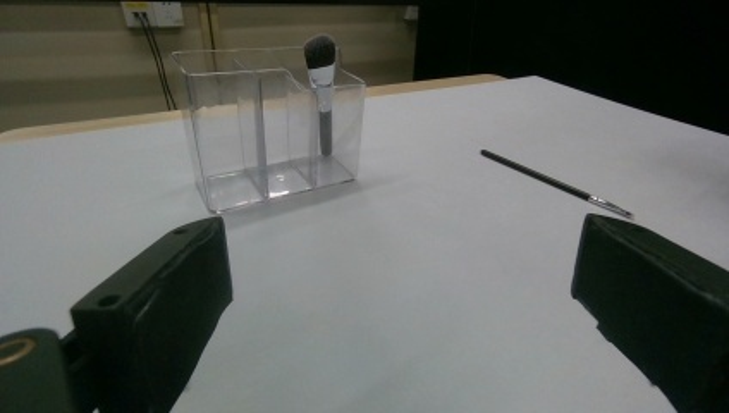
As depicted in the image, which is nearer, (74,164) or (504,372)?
(504,372)

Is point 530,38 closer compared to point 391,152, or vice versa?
point 391,152

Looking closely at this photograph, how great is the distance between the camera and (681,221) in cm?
31.7

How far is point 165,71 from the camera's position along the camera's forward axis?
130.7 centimetres

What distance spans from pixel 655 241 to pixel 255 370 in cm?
16.7

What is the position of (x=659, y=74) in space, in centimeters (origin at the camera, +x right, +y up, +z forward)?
(74.2, 33.2, 93.3)

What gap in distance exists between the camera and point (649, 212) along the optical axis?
12.80 inches

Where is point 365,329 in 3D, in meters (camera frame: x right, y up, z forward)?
(0.000, -0.066, 0.201)

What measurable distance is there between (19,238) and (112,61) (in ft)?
4.062

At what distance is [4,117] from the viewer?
110.8cm

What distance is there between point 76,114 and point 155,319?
59.09 inches

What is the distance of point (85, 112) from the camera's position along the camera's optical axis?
122.4 centimetres

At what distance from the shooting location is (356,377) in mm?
178

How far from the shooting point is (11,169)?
0.303 m

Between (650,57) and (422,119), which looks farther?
(650,57)

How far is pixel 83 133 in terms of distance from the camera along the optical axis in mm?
365

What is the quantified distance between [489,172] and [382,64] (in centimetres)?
165.3

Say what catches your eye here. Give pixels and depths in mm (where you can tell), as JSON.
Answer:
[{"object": "clear plastic organiser", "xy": [260, 129]}, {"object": "thin black brush", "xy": [556, 183], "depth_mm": 351}, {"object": "makeup brush", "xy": [322, 88], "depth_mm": 264}]
